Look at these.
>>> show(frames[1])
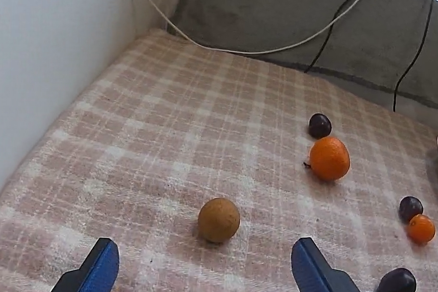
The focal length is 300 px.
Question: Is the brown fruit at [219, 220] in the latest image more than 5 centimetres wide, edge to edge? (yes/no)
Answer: no

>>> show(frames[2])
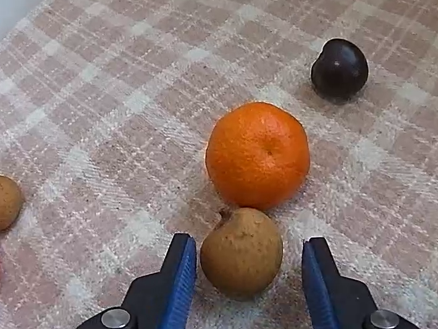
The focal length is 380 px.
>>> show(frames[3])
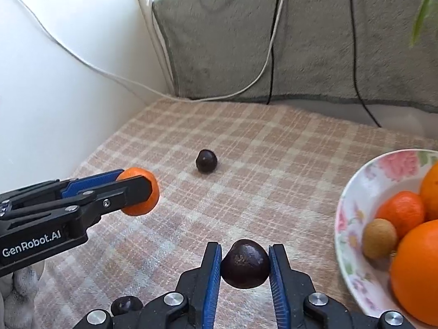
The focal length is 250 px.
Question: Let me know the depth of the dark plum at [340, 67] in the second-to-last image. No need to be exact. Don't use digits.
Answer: fifteen centimetres

